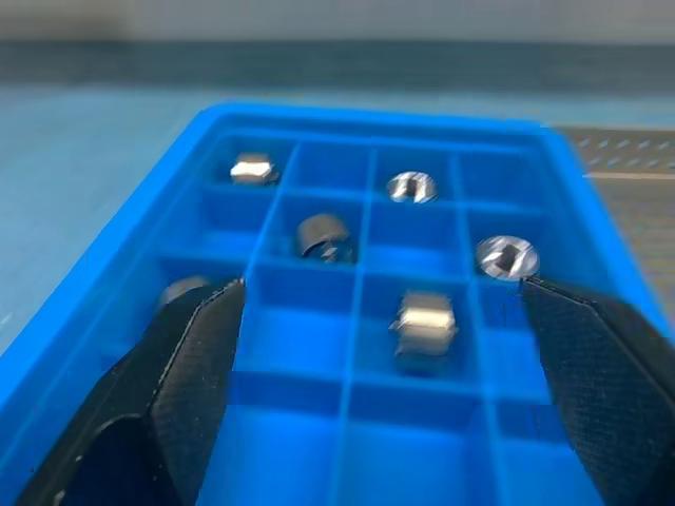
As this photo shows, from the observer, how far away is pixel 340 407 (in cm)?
16.1

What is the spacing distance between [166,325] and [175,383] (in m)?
0.011

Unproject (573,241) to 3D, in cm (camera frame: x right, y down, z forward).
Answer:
(11.2, -0.6, 19.8)

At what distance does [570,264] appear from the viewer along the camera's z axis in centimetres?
19.7

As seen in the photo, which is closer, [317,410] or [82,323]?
[82,323]

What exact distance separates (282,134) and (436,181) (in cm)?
10.2

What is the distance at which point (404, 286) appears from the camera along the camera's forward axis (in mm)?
195

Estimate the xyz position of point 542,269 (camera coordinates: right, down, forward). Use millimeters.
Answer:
(107, 8, 219)

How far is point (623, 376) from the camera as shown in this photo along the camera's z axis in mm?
65

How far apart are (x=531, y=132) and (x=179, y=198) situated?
206 mm

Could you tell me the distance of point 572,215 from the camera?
0.203 m

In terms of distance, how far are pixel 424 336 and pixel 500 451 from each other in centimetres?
5.5

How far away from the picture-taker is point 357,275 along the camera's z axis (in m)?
0.197

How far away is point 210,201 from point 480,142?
167 mm

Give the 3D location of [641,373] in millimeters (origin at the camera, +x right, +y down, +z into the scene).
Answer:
(45, 18, 62)

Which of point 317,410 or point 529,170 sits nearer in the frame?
point 317,410

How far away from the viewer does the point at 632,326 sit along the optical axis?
0.069 metres

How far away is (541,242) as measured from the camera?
224 mm

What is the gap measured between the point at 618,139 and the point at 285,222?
10.51 inches

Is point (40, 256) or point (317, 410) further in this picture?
point (40, 256)

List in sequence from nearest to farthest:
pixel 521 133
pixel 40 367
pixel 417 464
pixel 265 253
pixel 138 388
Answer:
1. pixel 138 388
2. pixel 40 367
3. pixel 417 464
4. pixel 265 253
5. pixel 521 133

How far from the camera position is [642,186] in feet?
1.091

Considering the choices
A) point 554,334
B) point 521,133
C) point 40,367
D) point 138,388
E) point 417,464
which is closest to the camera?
point 138,388
